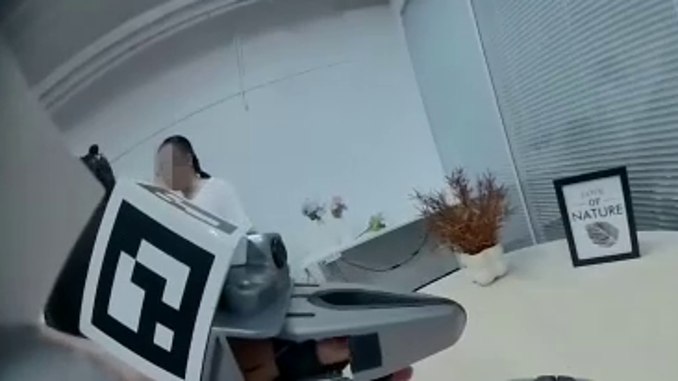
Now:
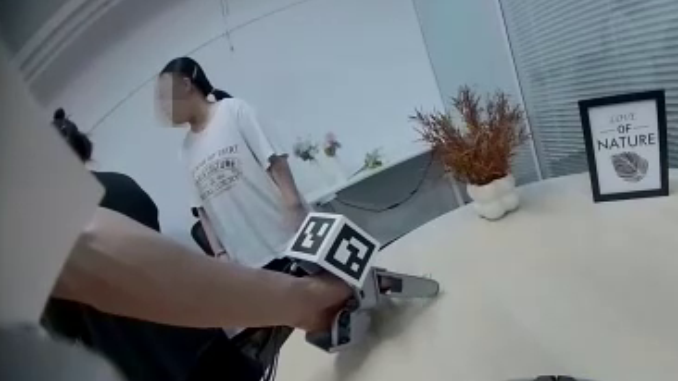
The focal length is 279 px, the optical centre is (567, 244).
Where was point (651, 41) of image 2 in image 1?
[622, 114]
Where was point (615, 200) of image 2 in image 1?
[592, 264]
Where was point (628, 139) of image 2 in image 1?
[599, 210]
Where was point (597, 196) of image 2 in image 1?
[576, 261]
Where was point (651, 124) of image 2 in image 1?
[617, 197]
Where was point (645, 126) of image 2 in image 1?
[613, 199]
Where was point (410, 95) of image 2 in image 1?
[410, 168]
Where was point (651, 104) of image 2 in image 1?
[616, 179]
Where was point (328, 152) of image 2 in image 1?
[335, 214]
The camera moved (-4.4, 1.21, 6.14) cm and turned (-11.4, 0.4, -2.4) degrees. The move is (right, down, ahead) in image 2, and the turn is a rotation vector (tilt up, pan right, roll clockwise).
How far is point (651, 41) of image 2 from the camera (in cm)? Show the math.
Match in image 1: (622, 114)
Lens distortion: too large to triangulate
Depth ≈ 64.4 cm
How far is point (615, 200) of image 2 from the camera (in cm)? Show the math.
Match in image 1: (592, 264)
Lens distortion: small
Corrected for the turn = (592, 264) rotated by (11.4, -0.4, 2.4) degrees = (590, 209)
Disparity in x = 590 − 615 = -25 px
Pixels from centre = 590 − 567 = 23 px
Depth = (focal length × move right − pixels from centre × move ahead) / disparity = (279 × (-4.4) − 23 × 6.14) / (-25) = (-1227.6 − 141.22) / (-25) = -1368.82 / (-25) = 54.8 cm
